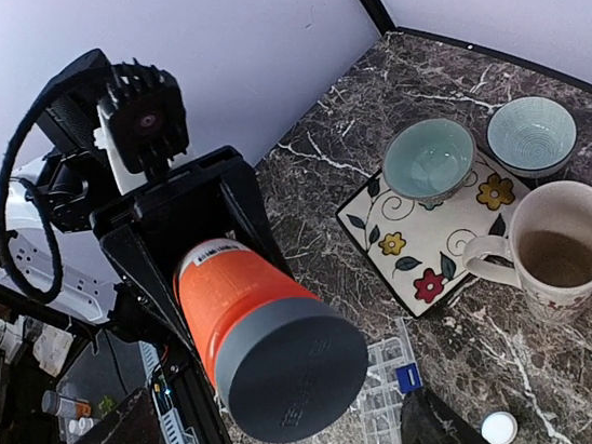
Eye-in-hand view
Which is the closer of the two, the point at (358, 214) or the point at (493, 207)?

point at (493, 207)

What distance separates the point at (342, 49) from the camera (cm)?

74.2

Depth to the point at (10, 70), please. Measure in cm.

46.1

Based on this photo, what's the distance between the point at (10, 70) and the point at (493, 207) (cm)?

76.1

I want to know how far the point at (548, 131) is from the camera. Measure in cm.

37.1

